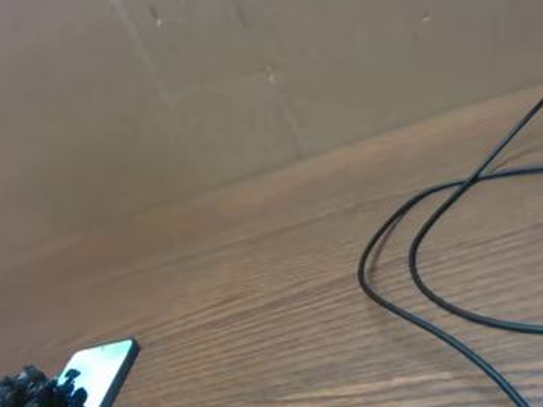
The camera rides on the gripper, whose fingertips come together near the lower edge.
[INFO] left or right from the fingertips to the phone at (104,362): Left.
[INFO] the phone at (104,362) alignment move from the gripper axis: Left 18.1 centimeters, then down 22.5 centimeters.
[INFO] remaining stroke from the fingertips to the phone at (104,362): 26.7 centimeters.
